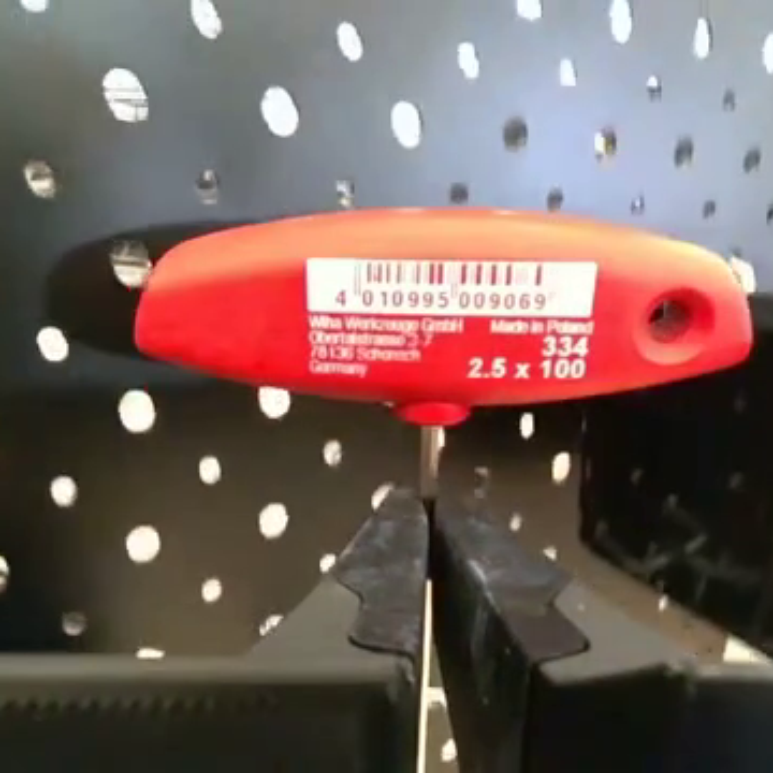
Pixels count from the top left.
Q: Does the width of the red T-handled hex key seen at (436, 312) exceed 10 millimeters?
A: Yes.
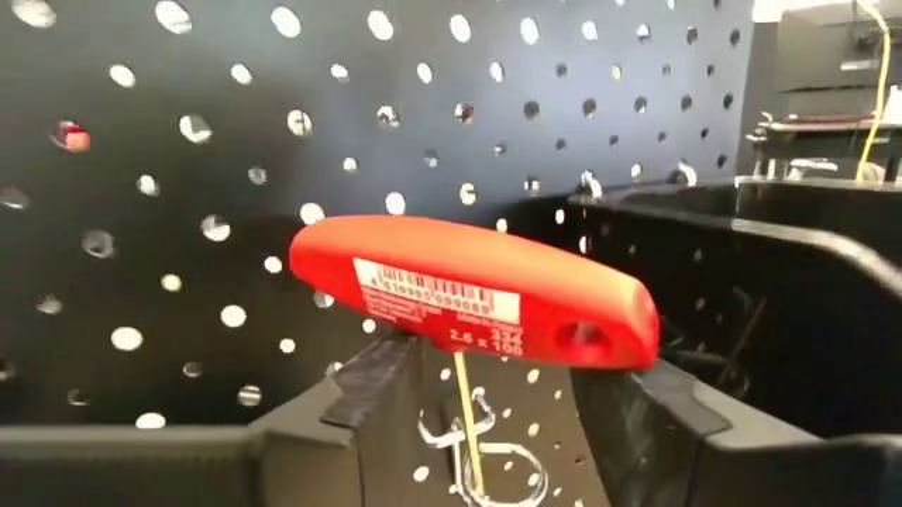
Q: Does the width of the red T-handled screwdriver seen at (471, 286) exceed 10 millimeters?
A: Yes.
